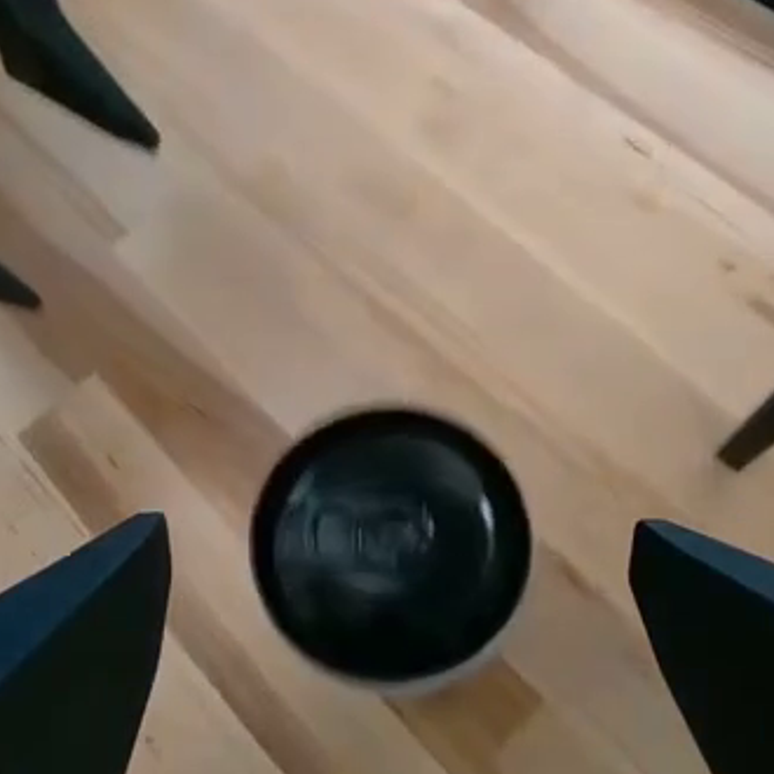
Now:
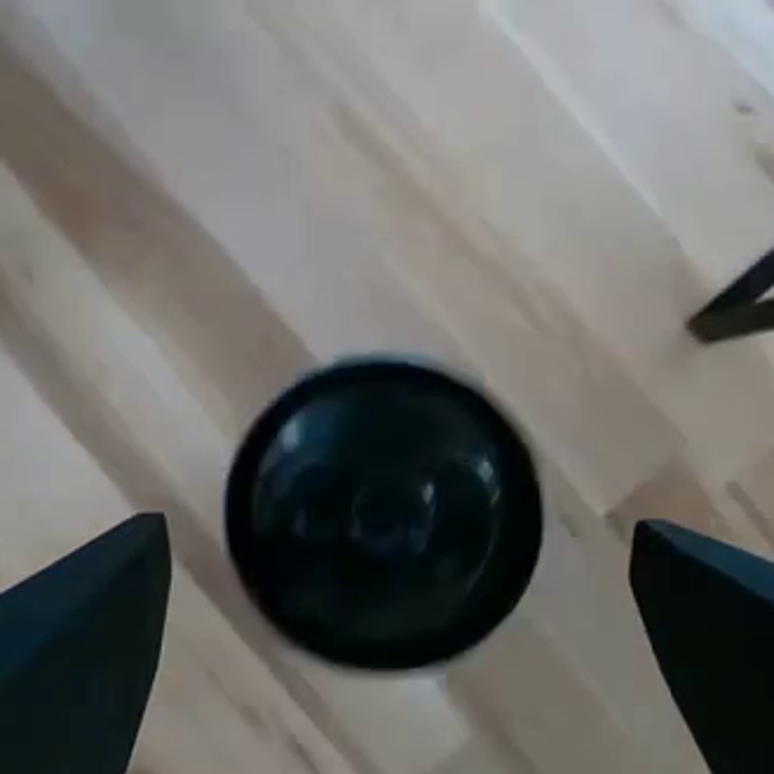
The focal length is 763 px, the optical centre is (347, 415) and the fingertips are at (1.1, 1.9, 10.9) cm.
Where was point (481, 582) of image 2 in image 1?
[480, 598]
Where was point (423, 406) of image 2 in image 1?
[420, 448]
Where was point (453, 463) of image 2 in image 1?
[448, 492]
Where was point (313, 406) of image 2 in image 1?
[324, 455]
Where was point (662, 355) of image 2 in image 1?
[697, 485]
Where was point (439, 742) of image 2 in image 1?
out of view
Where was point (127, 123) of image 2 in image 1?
[198, 334]
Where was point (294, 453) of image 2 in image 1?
[311, 495]
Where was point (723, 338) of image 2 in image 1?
[752, 461]
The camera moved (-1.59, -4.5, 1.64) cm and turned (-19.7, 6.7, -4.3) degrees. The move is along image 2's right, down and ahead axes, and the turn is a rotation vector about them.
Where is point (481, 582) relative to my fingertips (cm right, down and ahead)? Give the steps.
Same point in image 1: (480, 598)
Lens distortion: small
Without the rotation = (480, 598) rotated by (19.7, -6.7, 4.3) degrees = (383, 337)
Shift in y = 337 - 582 = -245 px
Pixels from centre = 337 - 415 = -78 px
Depth = (focal length · move down - pixels from centre · move ahead) / shift = (763 · (-4.5) - (-78) · 1.64) / (-245) = (-3433.5 - (-127.92)) / (-245) = -3305.58 / (-245) = 13.5 cm
Right of the camera = (x - centre x) · depth / focal length = (481 - 347) · 13.5 / 763 = 2.4 cm
Down from the camera = (y - centre y) · depth / focal length = (582 - 415) · 13.5 / 763 = 3.0 cm
Offset = (right, down, depth) - fingertips = (2.4, 3.0, 13.5) - (1.1, 1.9, 10.9) = (1.3, 1.1, 2.6) cm
Between the fingers? no
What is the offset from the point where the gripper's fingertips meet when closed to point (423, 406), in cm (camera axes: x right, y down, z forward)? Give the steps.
Same point in image 1: (420, 448)
Lens distortion: small
Without the rotation = (420, 448) rotated by (19.7, -6.7, 4.3) degrees = (338, 181)
Shift in y = 181 - 406 = -225 px
Pixels from centre = 181 - 415 = -234 px
Depth = (focal length · move down - pixels from centre · move ahead) / shift = (763 · (-4.5) - (-234) · 1.64) / (-225) = (-3433.5 - (-383.76)) / (-225) = -3049.74 / (-225) = 13.6 cm
Right of the camera = (x - centre x) · depth / focal length = (423 - 347) · 13.6 / 763 = 1.4 cm
Down from the camera = (y - centre y) · depth / focal length = (406 - 415) · 13.6 / 763 = -0.2 cm
Offset = (right, down, depth) - fingertips = (1.4, -0.2, 13.6) - (1.1, 1.9, 10.9) = (0.3, -2.1, 2.7) cm
Between the fingers? no
